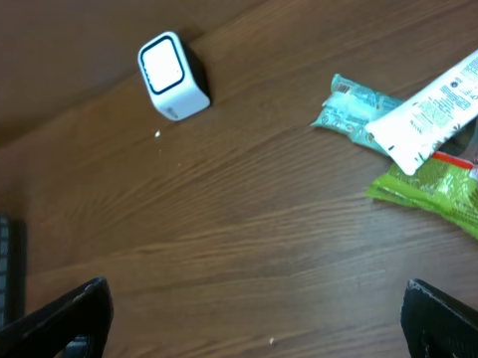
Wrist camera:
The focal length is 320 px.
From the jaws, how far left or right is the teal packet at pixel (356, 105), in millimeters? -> right by 129 mm
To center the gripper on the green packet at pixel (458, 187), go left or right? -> right
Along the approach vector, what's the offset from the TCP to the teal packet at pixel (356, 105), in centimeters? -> roughly 34.9 cm
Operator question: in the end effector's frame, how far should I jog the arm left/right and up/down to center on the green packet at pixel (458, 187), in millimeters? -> right by 211 mm, then down by 77 mm
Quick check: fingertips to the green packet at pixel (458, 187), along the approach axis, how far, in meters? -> roughly 0.230 m
